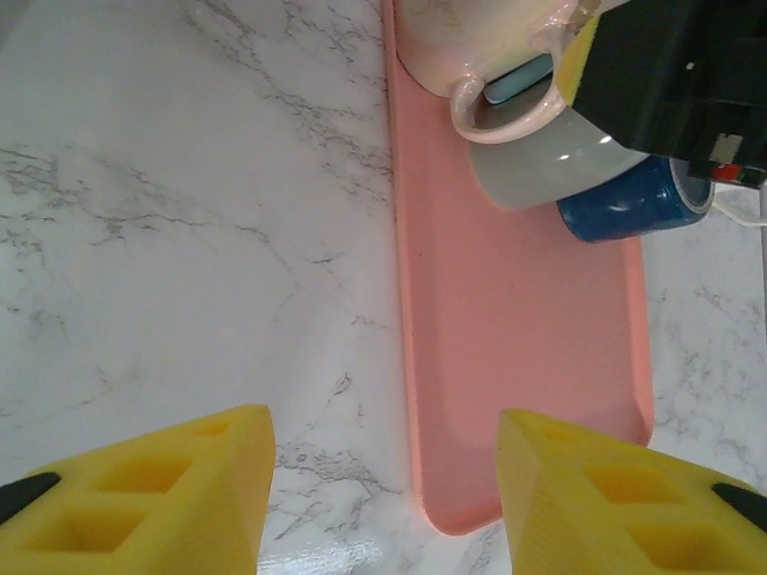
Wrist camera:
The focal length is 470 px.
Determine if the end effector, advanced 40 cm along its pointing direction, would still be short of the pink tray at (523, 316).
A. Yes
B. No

B

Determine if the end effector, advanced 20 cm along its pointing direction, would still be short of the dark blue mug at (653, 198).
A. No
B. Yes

B

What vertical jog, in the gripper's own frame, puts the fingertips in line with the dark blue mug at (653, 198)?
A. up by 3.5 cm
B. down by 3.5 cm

B

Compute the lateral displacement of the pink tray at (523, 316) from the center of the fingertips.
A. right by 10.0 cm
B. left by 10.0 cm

A

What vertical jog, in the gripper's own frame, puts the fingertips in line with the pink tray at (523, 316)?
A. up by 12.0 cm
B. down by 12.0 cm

B

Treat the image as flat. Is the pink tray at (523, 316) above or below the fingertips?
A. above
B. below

A

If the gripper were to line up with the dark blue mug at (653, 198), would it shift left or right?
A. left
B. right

B

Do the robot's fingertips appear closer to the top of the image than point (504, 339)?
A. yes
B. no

B

